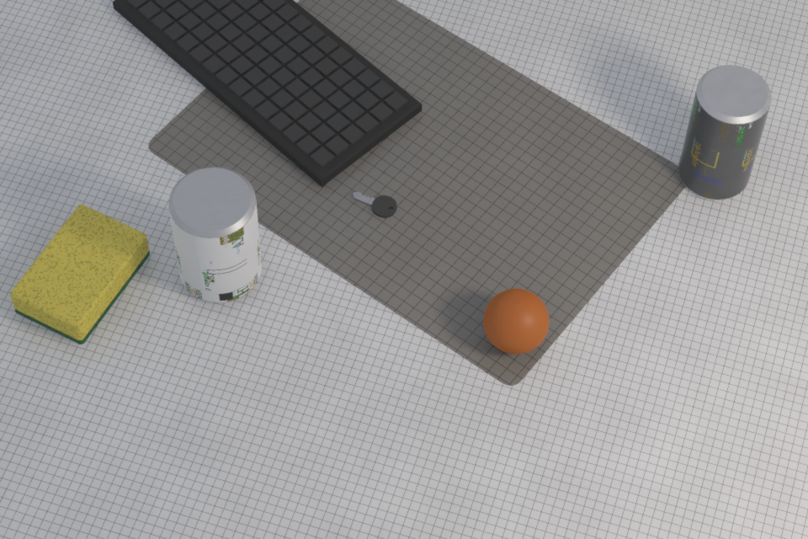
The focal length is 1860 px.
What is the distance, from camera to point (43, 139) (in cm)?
174.4

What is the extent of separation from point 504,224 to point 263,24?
319 mm

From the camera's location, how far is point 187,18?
5.923 feet

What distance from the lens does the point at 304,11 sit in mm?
1817

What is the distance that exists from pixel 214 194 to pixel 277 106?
20.1cm

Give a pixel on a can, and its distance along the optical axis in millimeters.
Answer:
(215,234), 1556 millimeters

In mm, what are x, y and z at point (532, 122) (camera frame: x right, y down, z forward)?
(122, -139, 1762)

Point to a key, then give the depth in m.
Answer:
(379, 204), 1.704 m

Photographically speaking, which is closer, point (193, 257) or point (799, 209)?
point (193, 257)

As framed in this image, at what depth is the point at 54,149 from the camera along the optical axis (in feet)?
5.70

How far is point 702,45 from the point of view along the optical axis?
1819 mm

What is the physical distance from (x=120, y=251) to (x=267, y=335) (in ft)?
0.49

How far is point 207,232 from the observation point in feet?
5.11

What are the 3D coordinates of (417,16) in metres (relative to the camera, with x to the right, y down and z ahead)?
(0.013, -0.250, 1.834)

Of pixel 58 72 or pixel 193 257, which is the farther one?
pixel 58 72

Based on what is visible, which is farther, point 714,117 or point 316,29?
point 316,29

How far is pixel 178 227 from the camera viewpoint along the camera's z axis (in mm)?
1567

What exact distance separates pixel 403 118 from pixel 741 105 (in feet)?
1.05

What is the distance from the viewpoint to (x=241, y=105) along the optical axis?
68.94 inches
